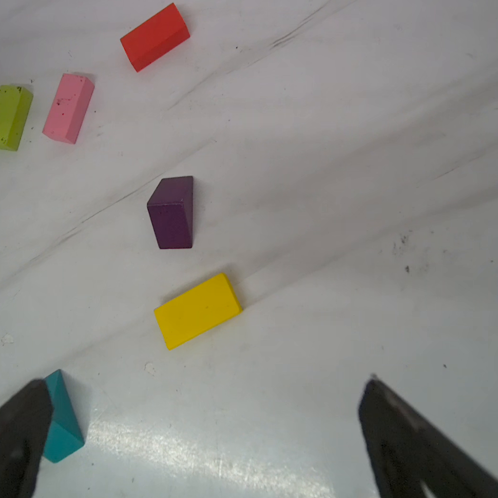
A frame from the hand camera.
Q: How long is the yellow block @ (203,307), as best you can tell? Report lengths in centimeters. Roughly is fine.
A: approximately 6 cm
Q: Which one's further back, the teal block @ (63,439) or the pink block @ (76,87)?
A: the pink block
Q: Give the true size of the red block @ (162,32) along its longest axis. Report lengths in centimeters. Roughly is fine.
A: approximately 6 cm
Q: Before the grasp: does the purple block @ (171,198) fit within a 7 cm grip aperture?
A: yes
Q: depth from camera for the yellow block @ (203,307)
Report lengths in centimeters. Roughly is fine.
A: approximately 23 cm
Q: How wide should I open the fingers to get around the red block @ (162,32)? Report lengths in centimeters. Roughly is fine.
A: approximately 3 cm
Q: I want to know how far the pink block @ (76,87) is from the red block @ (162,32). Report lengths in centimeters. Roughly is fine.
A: approximately 9 cm
